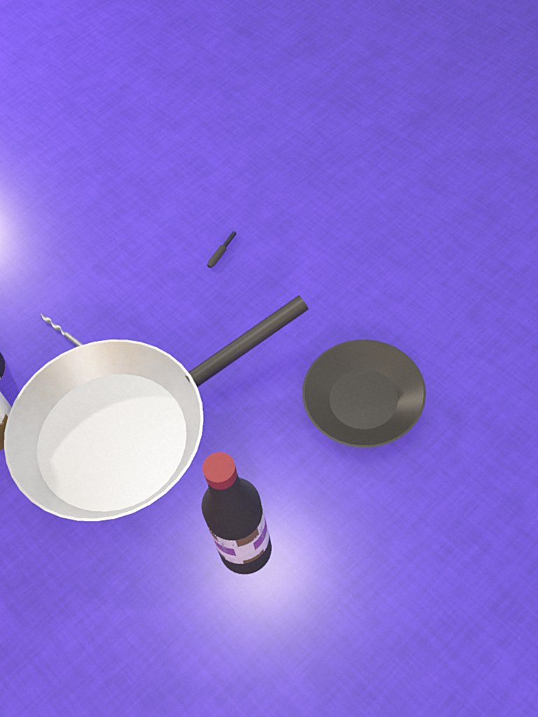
Input: Seen from the camera, which is farther off, the plug at [220, 251] or the bottle at [235, 517]?
Output: The plug
Input: Seen from the camera, which is farther off, pixel [464, 34] or pixel [94, 345]?
Output: Pixel [464, 34]
Input: Give me the direct distance from the pan at [115, 423] to the bottle at [235, 517].
Output: 29.6 cm
Input: In this picture, how far from the camera is the plate at [363, 393]?
Output: 108.8 cm
Input: Work out how far the plate at [363, 393] is from the plug at [220, 251].
Output: 29.3 cm
